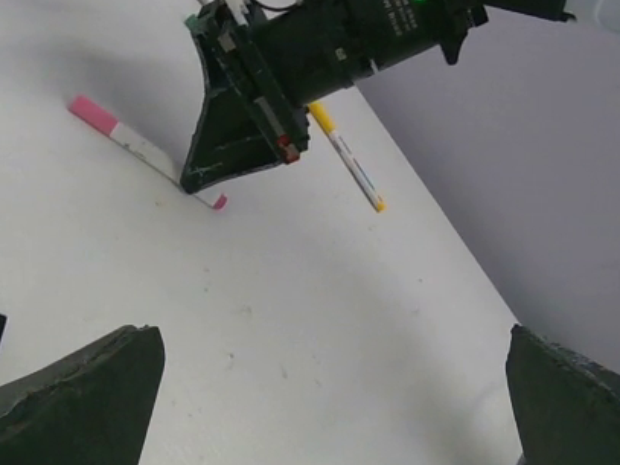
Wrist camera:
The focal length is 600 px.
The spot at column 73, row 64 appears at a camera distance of 17.1 inches.
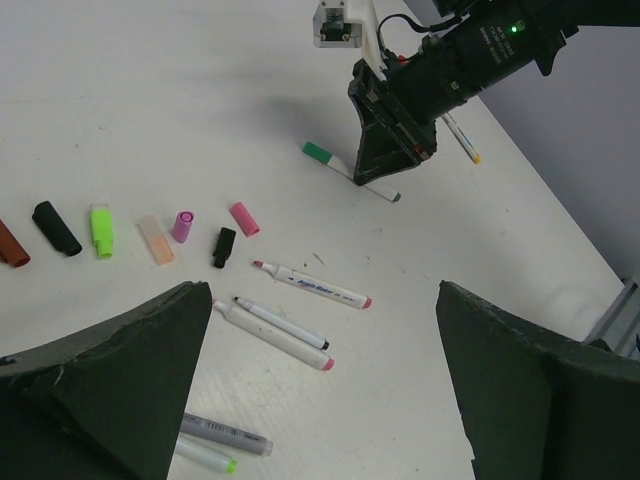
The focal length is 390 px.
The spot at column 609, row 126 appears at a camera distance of 23.5 inches.
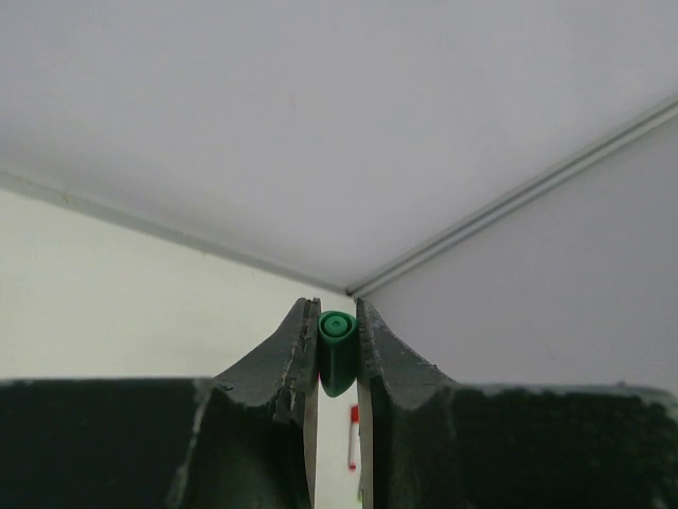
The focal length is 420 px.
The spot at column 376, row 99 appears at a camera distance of 18.1 inches.
